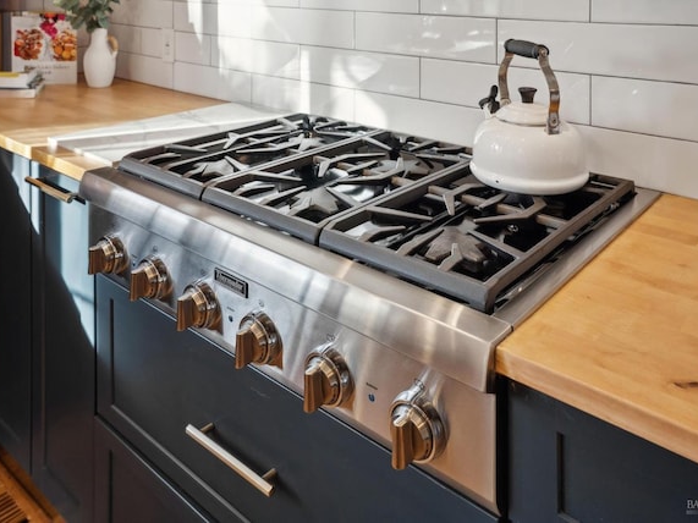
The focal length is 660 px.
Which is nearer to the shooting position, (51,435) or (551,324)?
(551,324)

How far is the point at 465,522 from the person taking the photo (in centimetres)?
78

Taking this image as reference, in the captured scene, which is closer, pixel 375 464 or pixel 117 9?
pixel 375 464

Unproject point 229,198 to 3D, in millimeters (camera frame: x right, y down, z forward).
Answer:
(-194, -102, 1074)

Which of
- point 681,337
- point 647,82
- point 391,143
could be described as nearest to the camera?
point 681,337

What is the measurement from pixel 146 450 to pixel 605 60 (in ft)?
3.72

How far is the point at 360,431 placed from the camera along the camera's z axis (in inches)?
34.5

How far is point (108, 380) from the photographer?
4.48 ft

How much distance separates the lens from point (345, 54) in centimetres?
165

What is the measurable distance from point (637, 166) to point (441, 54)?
484 millimetres

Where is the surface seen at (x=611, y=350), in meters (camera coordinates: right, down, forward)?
(0.27, 0.09, 0.69)

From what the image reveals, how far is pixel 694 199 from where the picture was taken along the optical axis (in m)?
1.18

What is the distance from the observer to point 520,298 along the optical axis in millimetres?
788

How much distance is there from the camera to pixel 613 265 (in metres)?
0.89

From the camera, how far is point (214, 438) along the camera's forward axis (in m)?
1.11

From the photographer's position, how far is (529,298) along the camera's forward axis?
786mm

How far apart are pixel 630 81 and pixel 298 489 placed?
2.99ft

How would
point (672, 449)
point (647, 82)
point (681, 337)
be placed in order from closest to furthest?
point (672, 449)
point (681, 337)
point (647, 82)

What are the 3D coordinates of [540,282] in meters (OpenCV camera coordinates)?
(0.24, 0.03, 0.82)

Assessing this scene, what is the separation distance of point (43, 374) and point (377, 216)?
3.43 feet

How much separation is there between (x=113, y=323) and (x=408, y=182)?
657 millimetres

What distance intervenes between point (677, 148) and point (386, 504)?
2.65 feet

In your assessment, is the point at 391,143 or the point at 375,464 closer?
the point at 375,464
